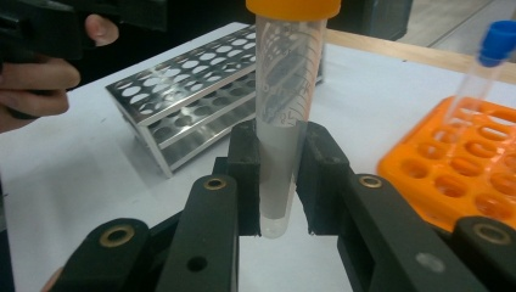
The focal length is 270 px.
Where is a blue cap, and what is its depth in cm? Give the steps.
Location: (499, 43)
Edge pixels: (497, 22), (497, 65)
Apparent span = 65 - 22 = 43 px
True span ≈ 2.2 cm
Distance from the camera = focal length * true span / apparent span = 270 * 2.2 / 43 = 13.8 cm
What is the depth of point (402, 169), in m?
0.184
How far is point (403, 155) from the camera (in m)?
0.188
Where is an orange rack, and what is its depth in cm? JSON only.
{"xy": [448, 167], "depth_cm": 17.5}
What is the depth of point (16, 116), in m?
0.209
